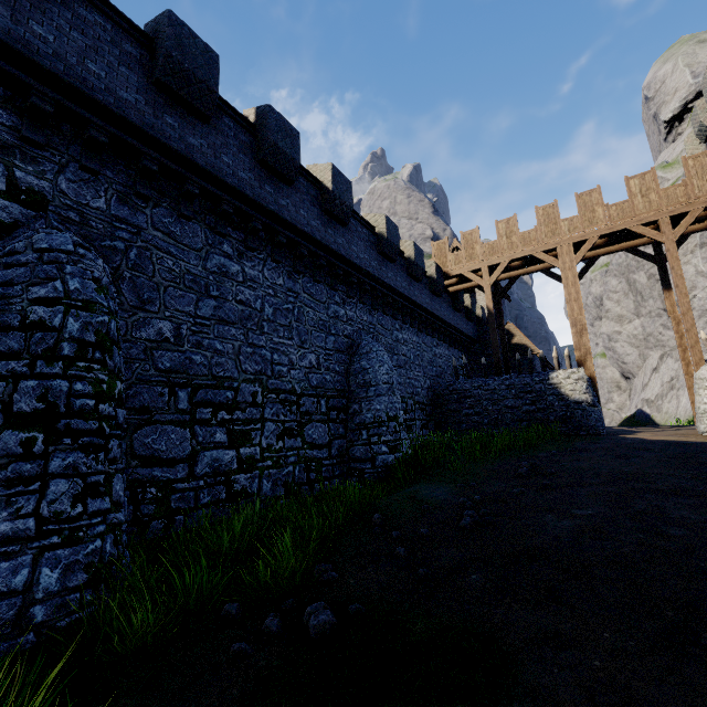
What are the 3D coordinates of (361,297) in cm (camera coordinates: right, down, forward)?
(35, -237, 1502)

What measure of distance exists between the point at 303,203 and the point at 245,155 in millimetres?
2415

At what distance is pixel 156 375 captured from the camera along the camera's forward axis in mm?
7586

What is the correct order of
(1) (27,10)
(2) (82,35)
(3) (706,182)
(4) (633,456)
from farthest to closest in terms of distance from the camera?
(3) (706,182) > (4) (633,456) > (2) (82,35) > (1) (27,10)

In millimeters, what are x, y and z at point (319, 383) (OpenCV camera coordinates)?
(-1151, 1038, 12078)

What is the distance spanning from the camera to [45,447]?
15.6 ft

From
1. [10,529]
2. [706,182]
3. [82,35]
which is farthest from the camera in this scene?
[706,182]

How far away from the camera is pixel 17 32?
6016 mm

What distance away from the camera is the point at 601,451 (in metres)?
11.4

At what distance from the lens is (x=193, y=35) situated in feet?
27.9

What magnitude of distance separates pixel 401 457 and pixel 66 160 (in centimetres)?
1192

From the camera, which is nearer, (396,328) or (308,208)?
(308,208)

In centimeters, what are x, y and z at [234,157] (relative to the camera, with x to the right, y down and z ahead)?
(-326, -539, 971)

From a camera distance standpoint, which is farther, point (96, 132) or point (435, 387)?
point (435, 387)

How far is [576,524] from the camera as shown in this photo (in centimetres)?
625

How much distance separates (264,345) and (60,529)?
632cm

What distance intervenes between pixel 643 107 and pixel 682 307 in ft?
261

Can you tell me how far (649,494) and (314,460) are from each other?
27.4ft

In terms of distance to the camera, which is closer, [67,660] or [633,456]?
[67,660]

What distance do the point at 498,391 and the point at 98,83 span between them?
1843 centimetres

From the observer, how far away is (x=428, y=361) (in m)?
20.5

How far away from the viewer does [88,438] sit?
5180 millimetres

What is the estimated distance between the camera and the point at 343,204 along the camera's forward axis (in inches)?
522
